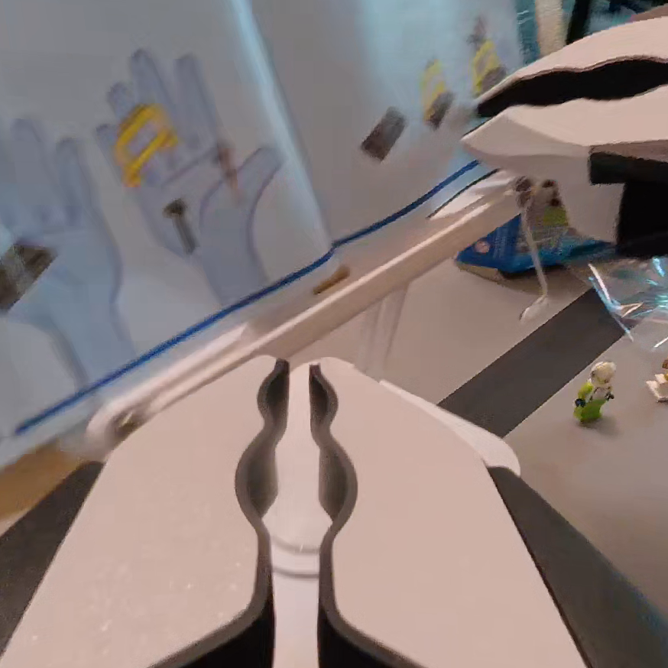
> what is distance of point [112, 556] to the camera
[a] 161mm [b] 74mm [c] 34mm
b
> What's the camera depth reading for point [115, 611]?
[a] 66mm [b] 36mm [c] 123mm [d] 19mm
a
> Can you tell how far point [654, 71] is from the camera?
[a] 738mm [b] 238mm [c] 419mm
b
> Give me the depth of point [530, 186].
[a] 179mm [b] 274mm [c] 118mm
b
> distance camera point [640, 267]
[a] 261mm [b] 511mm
b
